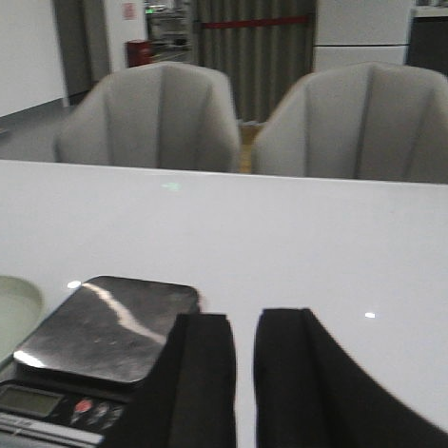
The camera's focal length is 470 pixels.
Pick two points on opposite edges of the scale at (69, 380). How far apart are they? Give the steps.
True size ≈ 19.0 cm
Edges: (24, 437), (152, 281)
Size in the image = sqrt((152 - 24)^2 + (437 - 281)^2) = 202 px
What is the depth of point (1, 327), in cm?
50.3
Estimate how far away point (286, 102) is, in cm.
114.0
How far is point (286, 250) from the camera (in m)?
0.641
